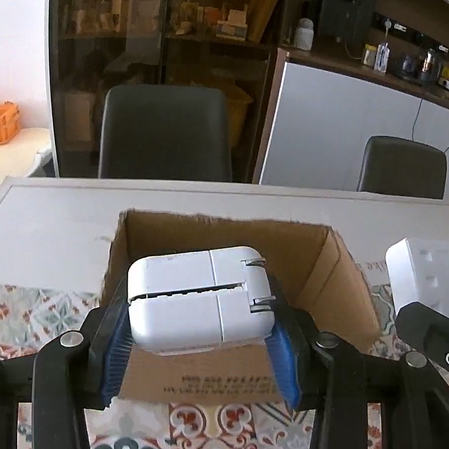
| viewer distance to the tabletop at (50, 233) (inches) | 19 |
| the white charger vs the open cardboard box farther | open cardboard box |
